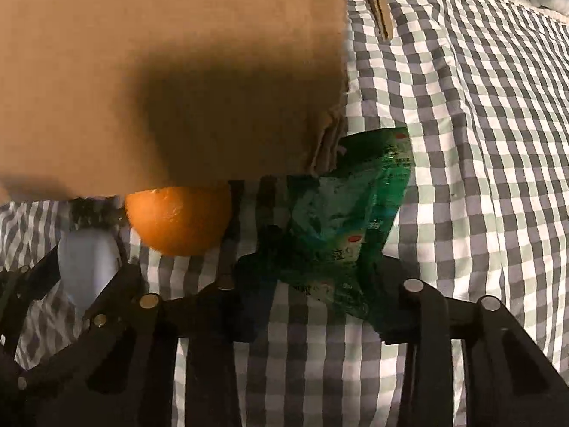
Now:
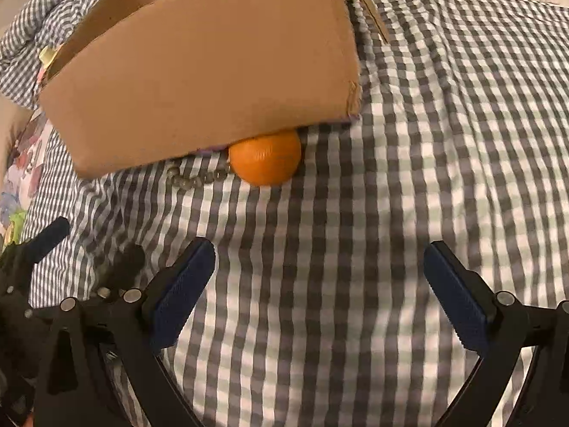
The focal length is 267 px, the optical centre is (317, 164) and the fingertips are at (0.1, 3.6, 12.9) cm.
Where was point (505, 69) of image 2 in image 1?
[522, 94]
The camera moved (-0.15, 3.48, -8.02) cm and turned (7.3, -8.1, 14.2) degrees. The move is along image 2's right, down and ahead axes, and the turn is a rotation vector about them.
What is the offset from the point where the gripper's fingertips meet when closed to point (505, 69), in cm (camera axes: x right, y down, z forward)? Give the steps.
Match in image 1: (522, 94)
Lens distortion: too large to triangulate
Depth by eye ≈ 19.9 cm
Right of the camera ≈ 18.4 cm
Down from the camera ≈ -9.3 cm
Offset = (right, down, depth) − fingertips = (18.4, -9.3, 19.9) − (0.1, 3.6, 12.9) = (18.3, -12.9, 7.0) cm
Between the fingers? no
